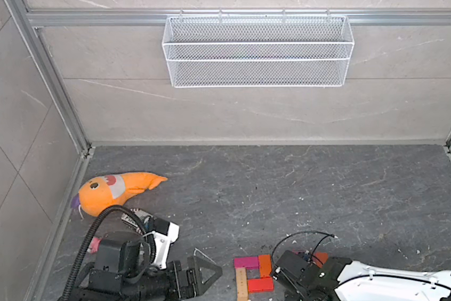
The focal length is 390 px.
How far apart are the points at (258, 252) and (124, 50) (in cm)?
62.9
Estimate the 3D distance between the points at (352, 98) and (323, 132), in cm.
14.8
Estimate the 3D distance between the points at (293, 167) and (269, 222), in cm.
20.7
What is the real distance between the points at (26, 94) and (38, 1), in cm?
22.1
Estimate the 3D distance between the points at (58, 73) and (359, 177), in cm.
90.3
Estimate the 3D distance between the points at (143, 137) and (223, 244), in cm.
47.7
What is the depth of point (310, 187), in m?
1.126
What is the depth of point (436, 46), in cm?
101.6
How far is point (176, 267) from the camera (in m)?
0.645
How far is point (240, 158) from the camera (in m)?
1.195
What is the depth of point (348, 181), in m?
1.142
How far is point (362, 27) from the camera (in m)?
0.977
